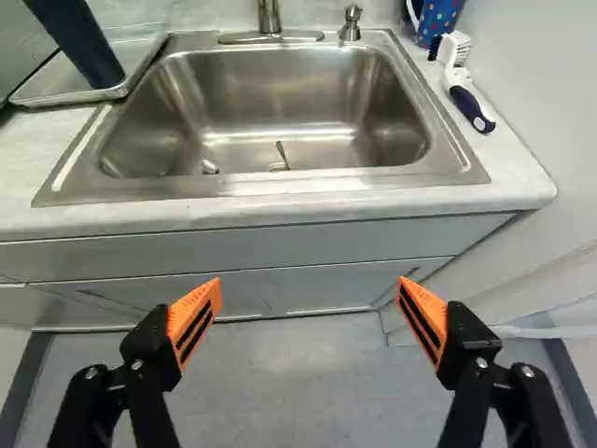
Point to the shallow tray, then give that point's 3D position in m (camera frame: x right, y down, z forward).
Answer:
[140, 51], at (-0.392, -0.425, 0.510)

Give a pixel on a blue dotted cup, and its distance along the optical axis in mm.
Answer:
[437,18], 458 mm

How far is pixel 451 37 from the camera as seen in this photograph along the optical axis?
0.437m

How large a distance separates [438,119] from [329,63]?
1.077 ft

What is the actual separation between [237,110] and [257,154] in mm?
132

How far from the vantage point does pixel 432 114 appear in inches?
15.10

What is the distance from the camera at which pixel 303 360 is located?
965 mm

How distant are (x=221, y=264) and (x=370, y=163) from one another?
1.441 feet

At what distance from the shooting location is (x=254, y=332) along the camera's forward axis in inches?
40.09

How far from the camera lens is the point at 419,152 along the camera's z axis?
38.1 cm

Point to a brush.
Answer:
(465, 89)

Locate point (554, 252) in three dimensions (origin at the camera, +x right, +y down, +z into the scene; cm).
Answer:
(35.4, 2.9, 31.0)

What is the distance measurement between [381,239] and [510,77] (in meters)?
0.343

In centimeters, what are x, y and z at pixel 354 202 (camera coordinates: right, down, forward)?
(6.2, -4.0, 29.7)

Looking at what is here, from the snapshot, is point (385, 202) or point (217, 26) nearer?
point (385, 202)

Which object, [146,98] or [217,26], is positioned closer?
[146,98]

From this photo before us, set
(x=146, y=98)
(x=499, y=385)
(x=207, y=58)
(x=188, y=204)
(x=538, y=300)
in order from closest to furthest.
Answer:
(x=499, y=385) → (x=188, y=204) → (x=538, y=300) → (x=146, y=98) → (x=207, y=58)

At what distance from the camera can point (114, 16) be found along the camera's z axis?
20.83 inches

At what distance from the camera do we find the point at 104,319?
0.828m

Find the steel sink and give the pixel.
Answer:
[298, 103]

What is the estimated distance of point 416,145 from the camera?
39.5cm
